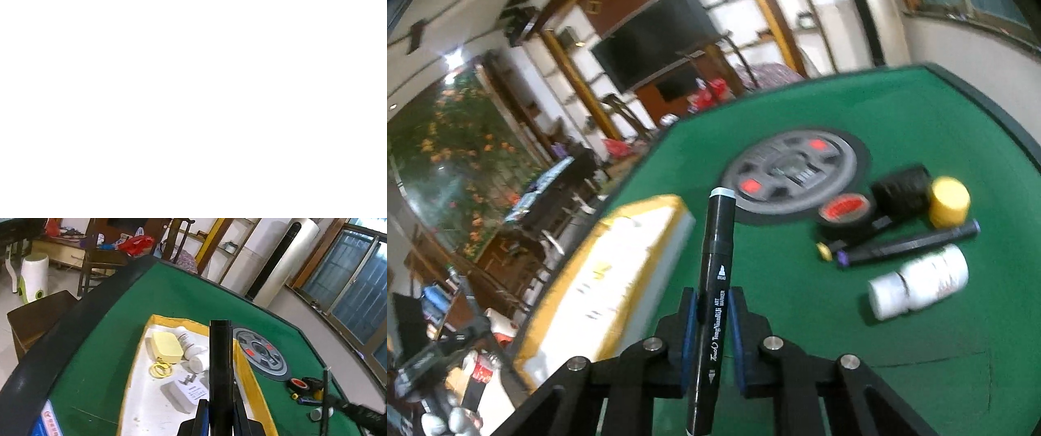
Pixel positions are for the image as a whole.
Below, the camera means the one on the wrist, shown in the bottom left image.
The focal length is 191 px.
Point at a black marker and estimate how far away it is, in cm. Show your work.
Location: (221, 358)
Edge pixels: (209, 409), (233, 409)
Size in pixels = 233 - 209 = 24 px
True size ≈ 1.4 cm
Depth = focal length · true size / size in pixels = 191 · 1.4 / 24 = 11.1 cm
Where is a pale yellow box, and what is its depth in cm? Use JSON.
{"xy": [165, 347], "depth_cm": 29.2}
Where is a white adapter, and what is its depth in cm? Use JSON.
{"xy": [181, 393], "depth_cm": 24.1}
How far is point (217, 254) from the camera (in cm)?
210.8
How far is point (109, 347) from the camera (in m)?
0.257
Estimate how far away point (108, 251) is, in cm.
122.0
